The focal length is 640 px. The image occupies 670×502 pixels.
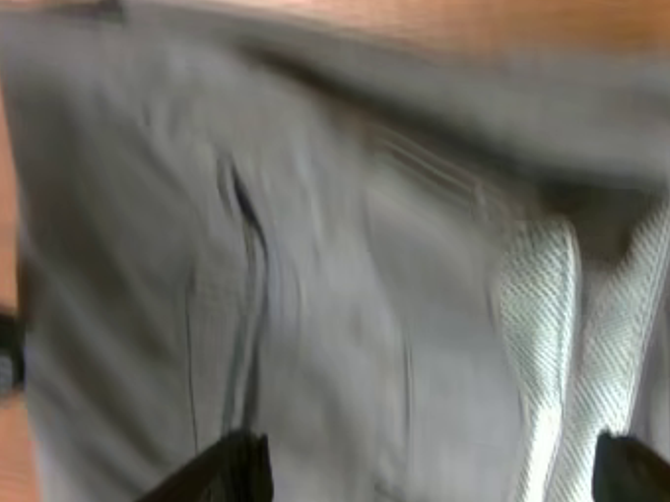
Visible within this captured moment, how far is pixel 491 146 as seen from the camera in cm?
20.6

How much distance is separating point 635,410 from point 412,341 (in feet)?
0.262

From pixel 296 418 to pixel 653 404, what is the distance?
0.452 ft

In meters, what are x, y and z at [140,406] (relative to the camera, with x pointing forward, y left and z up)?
(0.302, 0.084, -0.069)

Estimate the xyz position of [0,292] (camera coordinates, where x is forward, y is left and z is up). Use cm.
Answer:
(34.3, 16.2, -2.0)

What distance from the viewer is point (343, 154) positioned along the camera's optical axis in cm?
22.9

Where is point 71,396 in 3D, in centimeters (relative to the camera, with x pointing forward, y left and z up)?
(31.8, 11.9, -6.7)

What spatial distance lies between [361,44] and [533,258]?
95mm

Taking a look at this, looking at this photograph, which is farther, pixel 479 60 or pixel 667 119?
pixel 479 60

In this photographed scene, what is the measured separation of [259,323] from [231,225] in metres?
0.041

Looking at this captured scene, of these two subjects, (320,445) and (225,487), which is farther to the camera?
(320,445)

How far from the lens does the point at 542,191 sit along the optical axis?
0.655ft

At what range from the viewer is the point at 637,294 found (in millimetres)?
188

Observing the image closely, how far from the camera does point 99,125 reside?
0.281m

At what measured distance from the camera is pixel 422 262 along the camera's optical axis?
0.223 meters

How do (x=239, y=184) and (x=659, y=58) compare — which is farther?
(x=239, y=184)

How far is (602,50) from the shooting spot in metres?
0.183

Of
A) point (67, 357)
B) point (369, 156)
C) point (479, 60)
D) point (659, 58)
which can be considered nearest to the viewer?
point (659, 58)

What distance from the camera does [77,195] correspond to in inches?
11.62

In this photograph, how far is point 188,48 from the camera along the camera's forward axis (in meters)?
0.253

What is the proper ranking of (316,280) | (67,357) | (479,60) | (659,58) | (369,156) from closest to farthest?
(659,58) → (479,60) → (369,156) → (316,280) → (67,357)

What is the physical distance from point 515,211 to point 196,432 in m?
0.173

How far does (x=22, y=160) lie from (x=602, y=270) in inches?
10.04
